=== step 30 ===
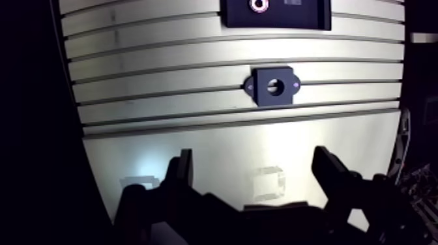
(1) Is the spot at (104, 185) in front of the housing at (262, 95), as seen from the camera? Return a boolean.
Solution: false
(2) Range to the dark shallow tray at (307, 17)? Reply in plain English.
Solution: About 17.3 in from the camera.
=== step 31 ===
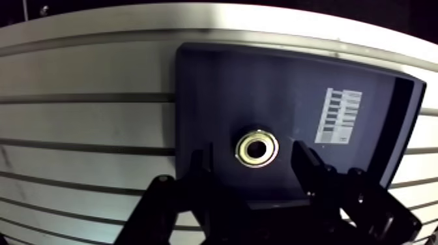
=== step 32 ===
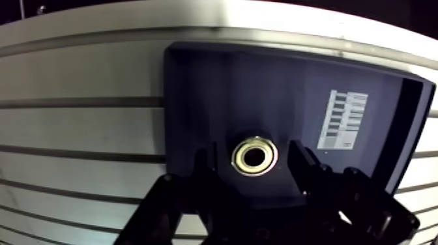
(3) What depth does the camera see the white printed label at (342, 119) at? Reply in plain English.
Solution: 7.0 in.
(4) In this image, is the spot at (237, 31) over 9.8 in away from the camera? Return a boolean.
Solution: false
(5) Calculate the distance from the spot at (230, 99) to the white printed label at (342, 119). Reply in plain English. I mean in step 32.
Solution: Around 3.6 in.
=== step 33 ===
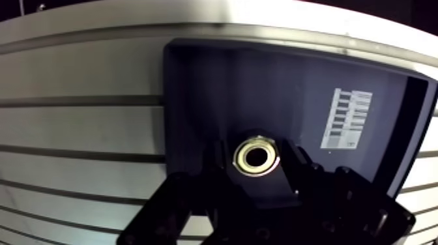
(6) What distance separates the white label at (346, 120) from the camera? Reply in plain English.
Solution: Maybe 6.8 in.
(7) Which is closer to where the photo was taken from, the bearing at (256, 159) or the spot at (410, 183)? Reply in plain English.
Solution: Should be the bearing at (256, 159).
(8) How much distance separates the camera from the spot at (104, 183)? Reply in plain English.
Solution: I'd say 8.3 in.
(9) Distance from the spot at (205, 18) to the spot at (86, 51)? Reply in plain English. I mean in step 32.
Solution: 3.5 in or so.
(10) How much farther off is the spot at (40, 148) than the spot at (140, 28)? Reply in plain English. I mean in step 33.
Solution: Close to 1.6 in.
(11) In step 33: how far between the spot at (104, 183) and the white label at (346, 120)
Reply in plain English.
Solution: It's about 8.4 in.
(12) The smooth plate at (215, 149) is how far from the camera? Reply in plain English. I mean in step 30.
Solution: 21.2 in from the camera.
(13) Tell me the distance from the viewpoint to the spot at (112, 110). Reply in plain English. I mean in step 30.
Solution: Roughly 20.0 in from the viewpoint.
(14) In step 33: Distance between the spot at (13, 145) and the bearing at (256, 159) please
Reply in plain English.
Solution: Roughly 9.2 in in a straight line.
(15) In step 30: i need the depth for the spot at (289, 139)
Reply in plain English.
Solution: It's 21.1 in away.
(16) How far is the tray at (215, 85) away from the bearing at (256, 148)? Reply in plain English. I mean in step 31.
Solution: It comes to 2.4 in.
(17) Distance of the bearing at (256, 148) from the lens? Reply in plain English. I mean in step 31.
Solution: I'd say 8.0 in.
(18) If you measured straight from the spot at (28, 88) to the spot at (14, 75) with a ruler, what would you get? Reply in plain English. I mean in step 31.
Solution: 0.9 in or so.
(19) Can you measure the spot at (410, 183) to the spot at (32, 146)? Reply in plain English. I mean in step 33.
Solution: approx 16.0 in
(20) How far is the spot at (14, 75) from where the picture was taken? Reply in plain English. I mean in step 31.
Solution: That's 7.2 in.
